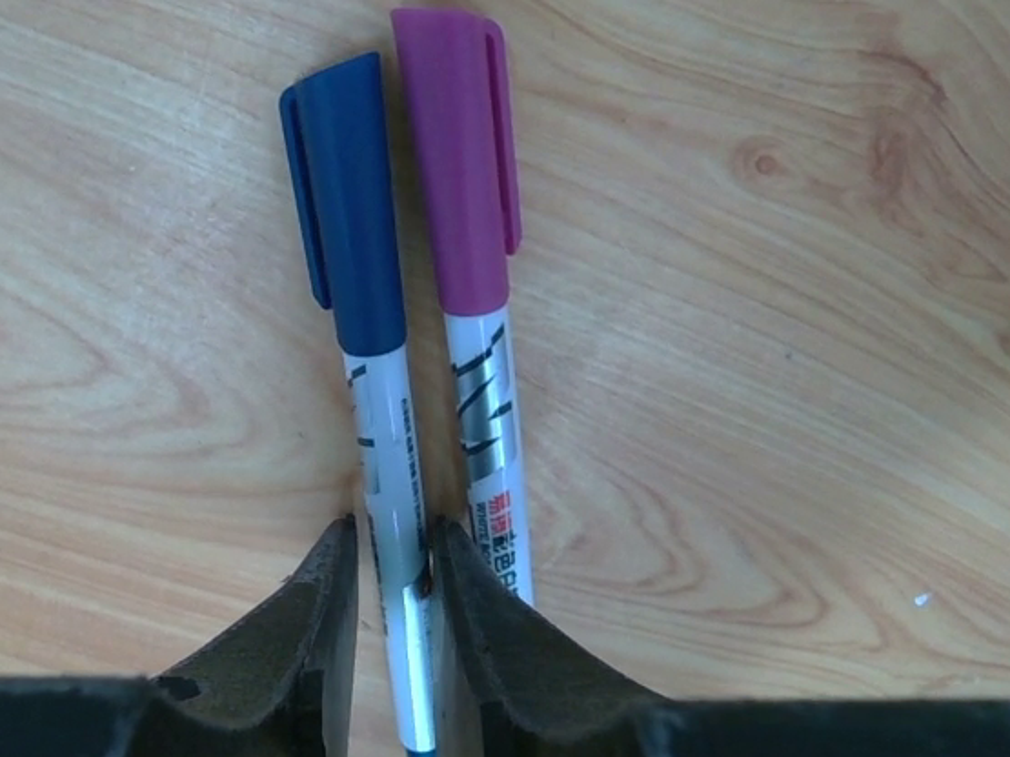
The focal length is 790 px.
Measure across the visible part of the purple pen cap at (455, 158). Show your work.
Physical size ≈ 1.4 cm
Edges: (418, 165), (513, 149)
Size in the image = √((513 − 418)² + (165 − 149)²) = 96 px
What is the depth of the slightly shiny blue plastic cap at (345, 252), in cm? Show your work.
Physical size ≈ 4.0 cm
Edges: (328, 68), (356, 356)
Size in the image = √((356 − 328)² + (356 − 68)²) = 289 px
Distance from the camera = focal length × physical size ÷ size in the image = 790 × 4.0 ÷ 289 = 10.9 cm
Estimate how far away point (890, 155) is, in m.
0.117
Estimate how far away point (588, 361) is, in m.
0.134
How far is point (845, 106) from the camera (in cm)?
11.3
